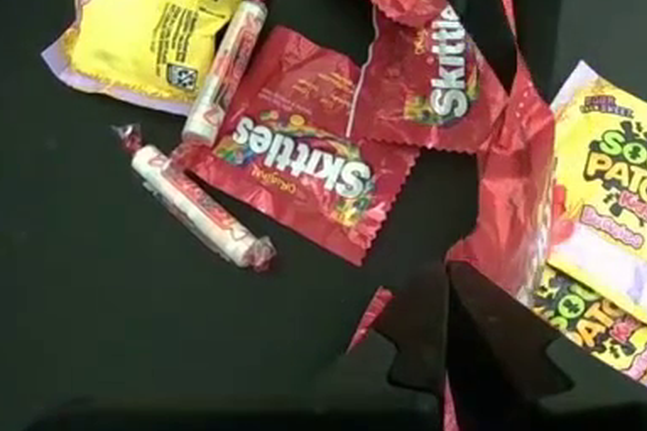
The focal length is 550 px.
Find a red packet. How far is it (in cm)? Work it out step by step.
Position in the image: (321, 181)
Opposite edges: (235, 97), (399, 187)
Size in the image = √((399 - 235)² + (187 - 97)²) = 187 px
Physical size ≈ 7.7 cm
Depth = focal length · physical size / size in the image = 550 · 7.7 / 187 = 22.6 cm
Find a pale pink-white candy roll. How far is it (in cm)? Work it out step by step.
Position in the image: (247, 22)
Opposite edges: (195, 142), (256, 1)
Size in the image = √((256 - 195)² + (142 - 1)²) = 154 px
Physical size ≈ 6.4 cm
Depth = focal length · physical size / size in the image = 550 · 6.4 / 154 = 22.9 cm
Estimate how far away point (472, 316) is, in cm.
8.0
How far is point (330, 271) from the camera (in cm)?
20.9
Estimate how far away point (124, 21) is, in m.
0.223
